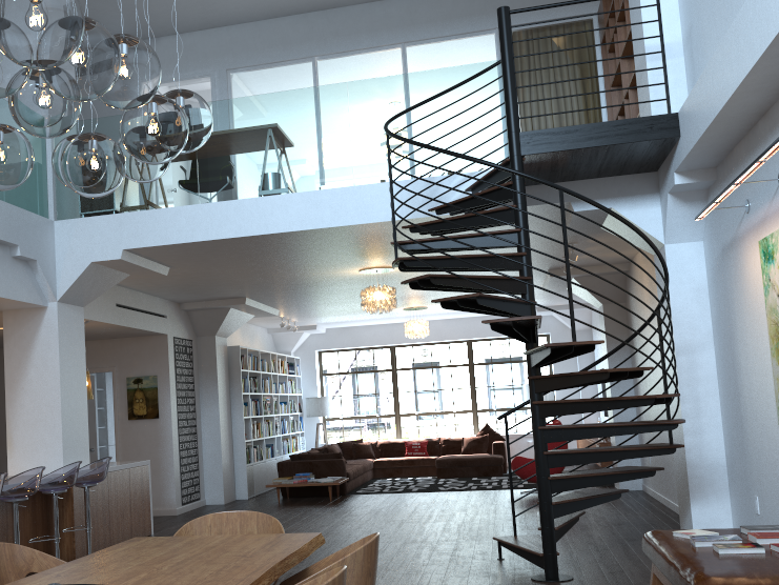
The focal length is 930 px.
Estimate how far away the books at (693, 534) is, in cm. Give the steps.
Opposite edges: (672, 534), (718, 533)
Actual span ≈ 27.5 cm
Apparent span = √((718 - 672)² + (534 - 533)²) = 46 px
Depth = focal length · actual span / apparent span = 930 · 27.5 / 46 = 556.0 cm
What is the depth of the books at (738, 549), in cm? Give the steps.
Opposite edges: (713, 551), (765, 549)
Actual span ≈ 27.5 cm
Apparent span = √((765 - 713)² + (551 - 549)²) = 52 px
Depth = focal length · actual span / apparent span = 930 · 27.5 / 52 = 491.8 cm
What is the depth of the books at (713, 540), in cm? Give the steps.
Opposite edges: (690, 542), (742, 539)
Actual span ≈ 29.4 cm
Apparent span = √((742 - 690)² + (542 - 539)²) = 52 px
Depth = focal length · actual span / apparent span = 930 · 29.4 / 52 = 525.8 cm
